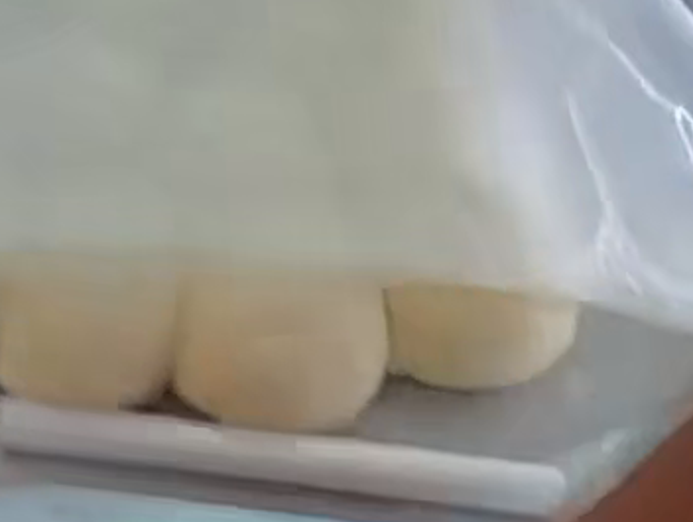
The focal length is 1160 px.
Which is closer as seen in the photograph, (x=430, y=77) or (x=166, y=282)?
(x=166, y=282)

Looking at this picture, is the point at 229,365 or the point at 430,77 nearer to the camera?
the point at 229,365

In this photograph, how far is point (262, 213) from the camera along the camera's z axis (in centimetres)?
51.2

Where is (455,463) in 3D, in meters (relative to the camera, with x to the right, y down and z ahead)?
(0.048, 0.090, 0.528)

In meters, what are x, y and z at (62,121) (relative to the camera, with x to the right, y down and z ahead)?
(-0.153, -0.075, 0.612)

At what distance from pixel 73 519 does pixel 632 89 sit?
34.9 cm

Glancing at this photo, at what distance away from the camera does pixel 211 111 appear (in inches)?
23.71

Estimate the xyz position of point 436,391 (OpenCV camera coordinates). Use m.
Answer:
(0.043, 0.062, 0.566)

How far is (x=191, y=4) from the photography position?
23.65 inches

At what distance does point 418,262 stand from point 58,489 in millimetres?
187

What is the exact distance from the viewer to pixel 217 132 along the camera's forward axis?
60.4 cm

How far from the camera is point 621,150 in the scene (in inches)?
23.17

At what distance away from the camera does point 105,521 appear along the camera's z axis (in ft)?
1.634

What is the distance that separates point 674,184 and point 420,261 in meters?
0.148

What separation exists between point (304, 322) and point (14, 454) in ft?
0.459

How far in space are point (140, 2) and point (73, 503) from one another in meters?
0.261

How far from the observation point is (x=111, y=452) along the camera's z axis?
0.509 m

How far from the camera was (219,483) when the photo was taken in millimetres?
513

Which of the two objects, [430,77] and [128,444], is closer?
[128,444]

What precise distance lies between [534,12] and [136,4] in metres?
0.213

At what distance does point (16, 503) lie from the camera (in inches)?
19.60
